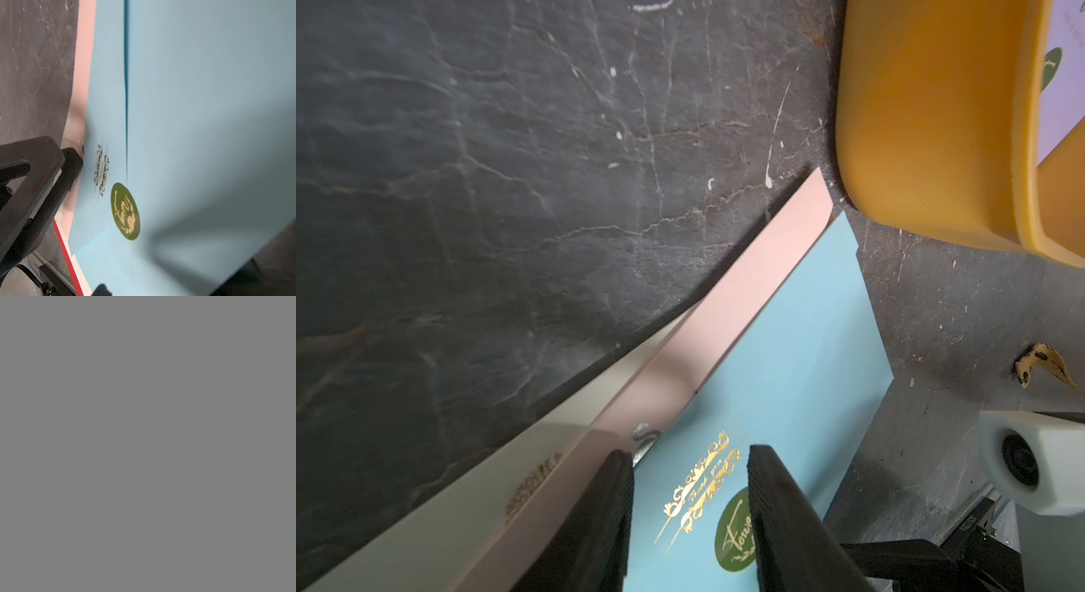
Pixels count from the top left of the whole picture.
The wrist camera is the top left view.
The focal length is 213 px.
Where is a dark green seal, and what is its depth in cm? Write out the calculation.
Location: (125, 212)
Endpoints: (116, 183), (133, 239)
Apparent size = √((133 - 116)² + (239 - 183)²) = 59 px
Physical size ≈ 3.3 cm
Depth = focal length × physical size / apparent size = 213 × 3.3 / 59 = 11.9 cm
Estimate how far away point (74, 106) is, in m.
0.145
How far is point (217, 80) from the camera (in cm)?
6.4
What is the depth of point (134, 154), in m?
0.105
